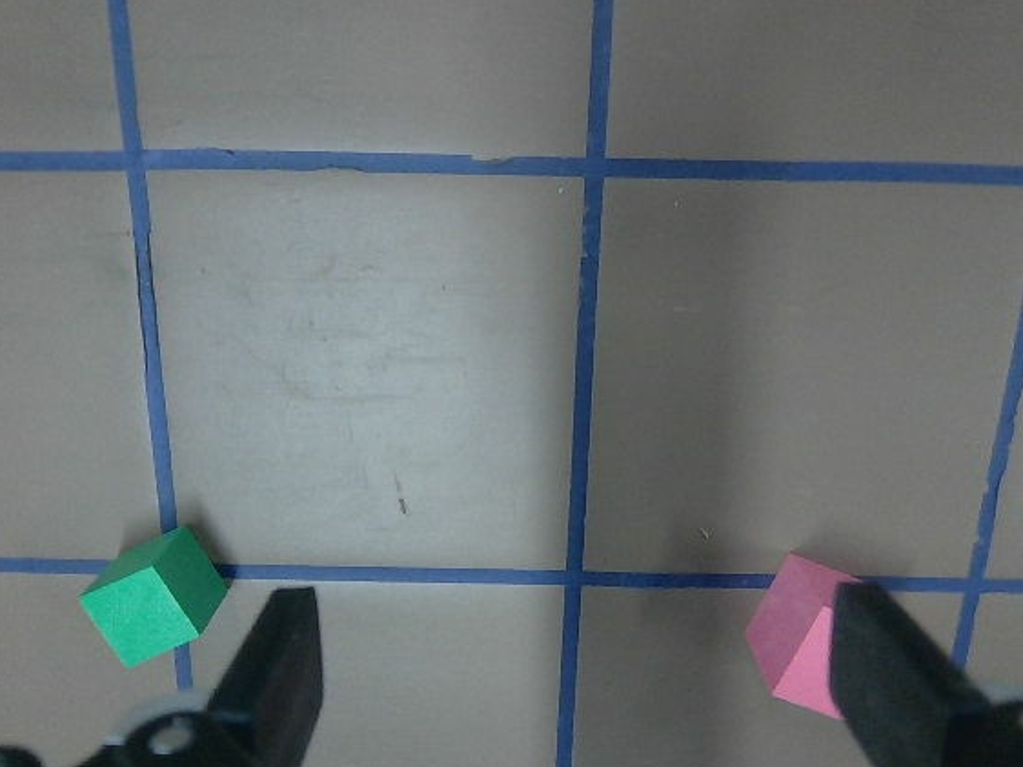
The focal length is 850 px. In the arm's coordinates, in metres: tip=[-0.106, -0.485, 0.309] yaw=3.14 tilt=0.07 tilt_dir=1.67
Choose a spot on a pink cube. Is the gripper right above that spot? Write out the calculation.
Pink cube: pixel (787, 633)
Spot straight below the gripper: (543, 308)
Gap right in the picture: about 0.132 m
Gap up in the picture: about -0.177 m
Picture right, in the arm's axes = (cos(yaw), sin(yaw)) = (cos(3.14), sin(3.14)) = (-1.000, 0.002)
Picture up, in the arm's axes = (-sin(yaw), cos(yaw)) = (-0.002, -1.000)
Move = gap right * picture right + gap up * picture up = 0.132 * (-1.000, 0.002) + (-0.177) * (-0.002, -1.000) = (-0.132, 0.177) m
Target = tip + move = (-0.106, -0.485) + (-0.132, 0.177) = (-0.238, -0.308) m
Distance to move = sqrt((-0.132)^2 + 0.177^2) = 0.221 m
Lined up (within 0.02 m)? 0.221 >= 0.02, so no
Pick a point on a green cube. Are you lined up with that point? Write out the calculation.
Green cube: pixel (153, 602)
Spot straight below the gripper: (543, 308)
Gap right in the picture: about -0.211 m
Gap up in the picture: about -0.146 m
Picture right, in the arm's axes = (cos(yaw), sin(yaw)) = (cos(3.14), sin(3.14)) = (-1.000, 0.002)
Picture up, in the arm's axes = (-sin(yaw), cos(yaw)) = (-0.002, -1.000)
Move = gap right * picture right + gap up * picture up = -0.211 * (-1.000, 0.002) + (-0.146) * (-0.002, -1.000) = (0.211, 0.146) m
Target = tip + move = (-0.106, -0.485) + (0.211, 0.146) = (0.105, -0.339) m
Distance to move = sqrt(0.211^2 + 0.146^2) = 0.257 m
Lined up (within 0.02 m)? 0.257 >= 0.02, so no
